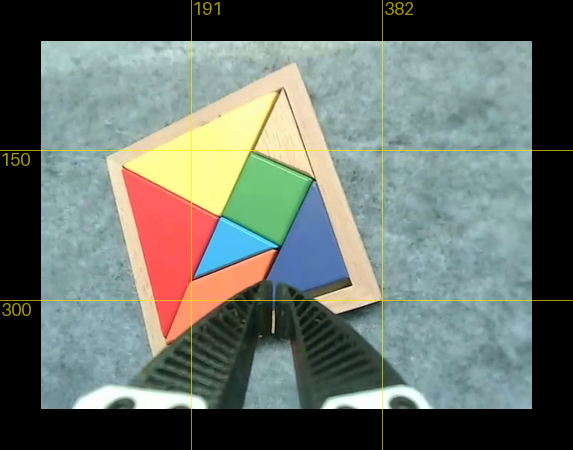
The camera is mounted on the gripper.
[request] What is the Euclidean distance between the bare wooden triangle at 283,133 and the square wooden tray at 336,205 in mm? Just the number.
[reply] 45
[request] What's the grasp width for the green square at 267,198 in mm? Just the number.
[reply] 35
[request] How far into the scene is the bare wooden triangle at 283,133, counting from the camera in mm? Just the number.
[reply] 169
